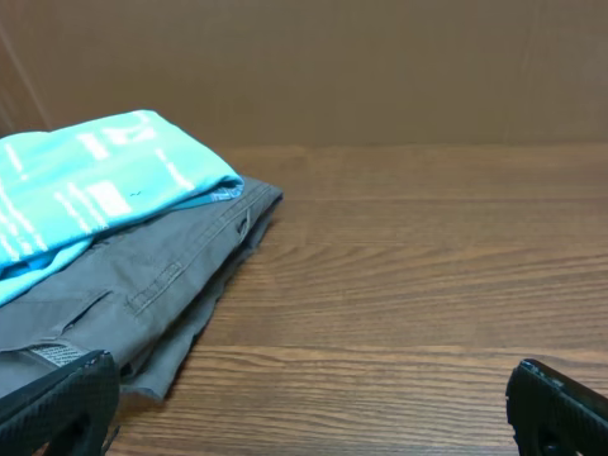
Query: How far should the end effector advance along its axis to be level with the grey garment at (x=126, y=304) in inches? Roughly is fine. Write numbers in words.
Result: Five inches
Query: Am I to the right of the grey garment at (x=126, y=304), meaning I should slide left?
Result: Yes
